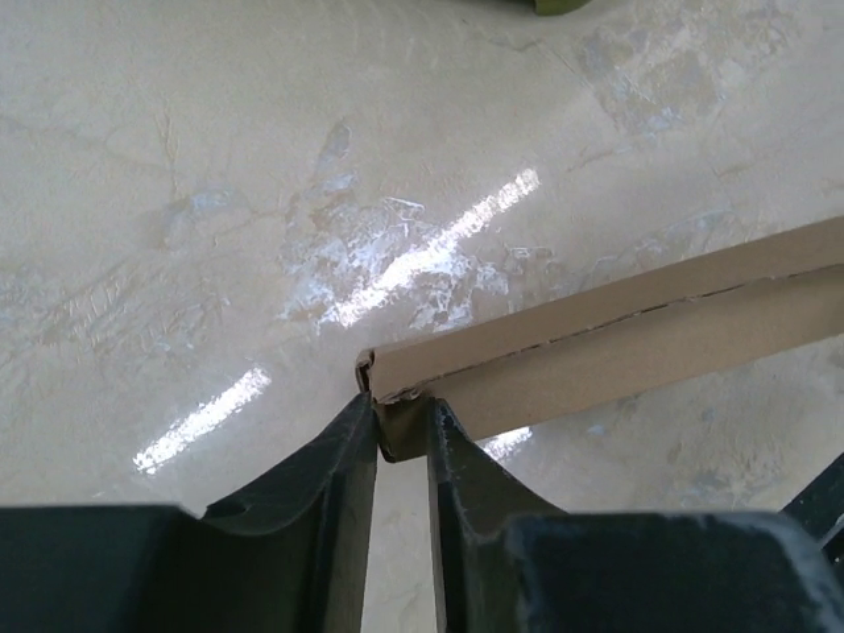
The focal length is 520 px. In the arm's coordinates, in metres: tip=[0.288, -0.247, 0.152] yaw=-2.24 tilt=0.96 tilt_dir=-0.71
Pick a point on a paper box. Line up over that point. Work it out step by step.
Paper box: at (633, 330)
Going straight down, the gripper lands at: (402, 405)
Error right in the picture ≈ 0.070 m
Error up in the picture ≈ 0.022 m
Picture right, in the arm's axes = (cos(yaw), sin(yaw)) = (cos(-2.24), sin(-2.24)) = (-0.620, -0.784)
Picture up, in the arm's axes = (-sin(yaw), cos(yaw)) = (0.784, -0.620)
Move = error right · picture right + error up · picture up = 0.070 · (-0.620, -0.784) + 0.022 · (0.784, -0.620) = (-0.026, -0.069) m
Goal = tip + move = (0.288, -0.247) + (-0.026, -0.069) = (0.262, -0.316) m
Length of the move = √((-0.026)² + (-0.069)²) = 0.074 m
Lined up before moving (within 0.02 m)? 0.074 ≥ 0.02, so no
